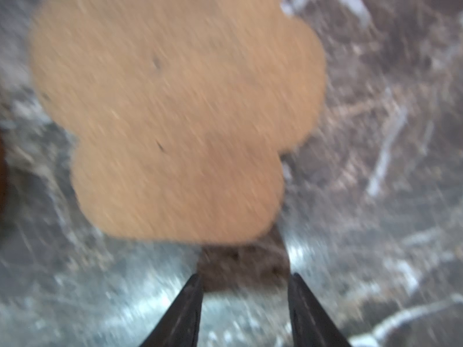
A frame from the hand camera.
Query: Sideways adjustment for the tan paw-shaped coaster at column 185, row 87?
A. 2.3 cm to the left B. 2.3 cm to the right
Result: A
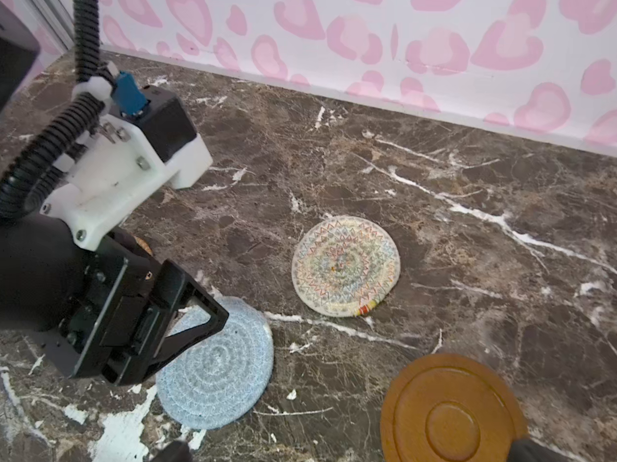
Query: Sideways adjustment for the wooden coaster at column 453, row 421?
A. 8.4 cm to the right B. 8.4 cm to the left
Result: A
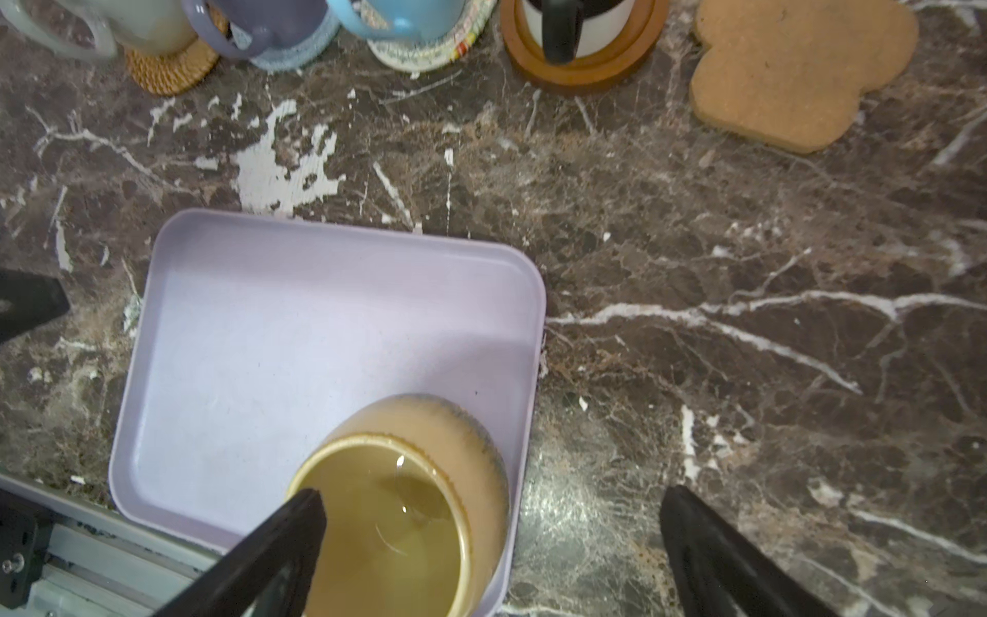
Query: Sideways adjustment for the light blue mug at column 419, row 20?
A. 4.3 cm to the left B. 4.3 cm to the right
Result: A
